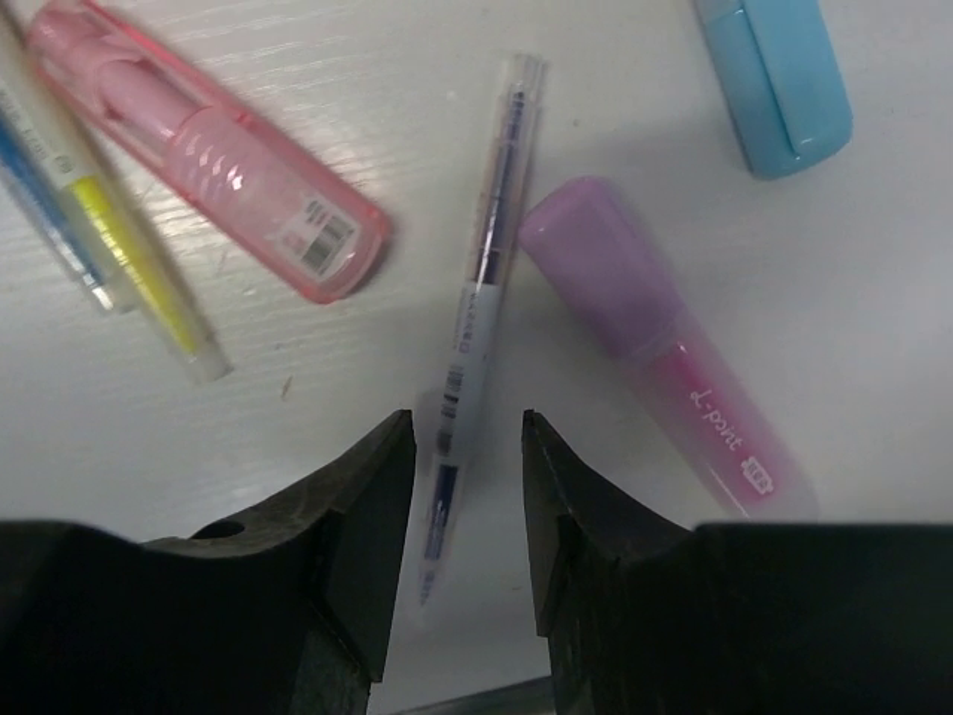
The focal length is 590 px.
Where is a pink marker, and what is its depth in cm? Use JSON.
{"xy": [581, 239], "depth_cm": 13.5}
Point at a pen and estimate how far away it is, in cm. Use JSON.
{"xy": [495, 242], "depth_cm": 14.5}
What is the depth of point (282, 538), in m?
0.069
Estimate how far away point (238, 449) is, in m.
0.155
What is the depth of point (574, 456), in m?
0.111
